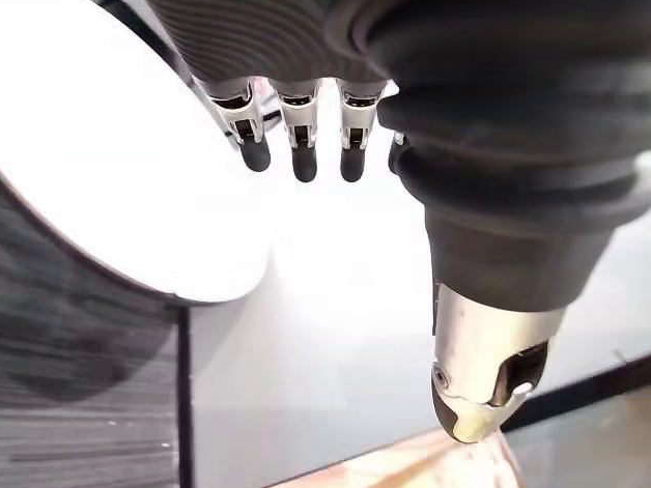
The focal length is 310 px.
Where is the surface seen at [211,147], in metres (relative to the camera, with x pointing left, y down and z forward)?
(0.210, -0.178, 0.596)

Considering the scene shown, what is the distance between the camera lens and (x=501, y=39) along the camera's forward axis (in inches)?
1.72

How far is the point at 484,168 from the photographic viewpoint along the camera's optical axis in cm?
5.4

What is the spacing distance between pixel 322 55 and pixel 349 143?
3.72 inches

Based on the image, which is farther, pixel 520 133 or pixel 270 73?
pixel 270 73

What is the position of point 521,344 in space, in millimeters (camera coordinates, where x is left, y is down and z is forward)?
(-49, 25, 76)

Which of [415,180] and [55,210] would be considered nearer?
[415,180]

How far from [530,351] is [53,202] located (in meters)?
0.322

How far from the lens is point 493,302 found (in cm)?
6.7

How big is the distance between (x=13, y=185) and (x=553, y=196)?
1.036ft

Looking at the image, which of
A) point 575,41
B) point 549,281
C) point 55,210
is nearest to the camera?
point 575,41

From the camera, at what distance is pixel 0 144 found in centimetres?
23.7

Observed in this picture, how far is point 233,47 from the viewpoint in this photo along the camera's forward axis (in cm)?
8.0

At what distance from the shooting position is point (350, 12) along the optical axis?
57mm

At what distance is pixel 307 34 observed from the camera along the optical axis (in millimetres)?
70

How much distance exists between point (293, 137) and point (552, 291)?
0.139m

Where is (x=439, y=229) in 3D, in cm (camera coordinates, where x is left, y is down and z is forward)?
(-2.5, -0.3, 6.9)

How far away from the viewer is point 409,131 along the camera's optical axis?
62 mm

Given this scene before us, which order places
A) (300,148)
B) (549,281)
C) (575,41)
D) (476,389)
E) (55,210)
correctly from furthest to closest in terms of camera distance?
(55,210)
(300,148)
(476,389)
(549,281)
(575,41)

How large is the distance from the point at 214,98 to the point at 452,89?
0.095 m

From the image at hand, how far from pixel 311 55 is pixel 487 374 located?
95 millimetres

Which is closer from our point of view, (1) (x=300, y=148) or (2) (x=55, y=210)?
(1) (x=300, y=148)

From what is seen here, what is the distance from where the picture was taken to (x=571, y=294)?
69 millimetres
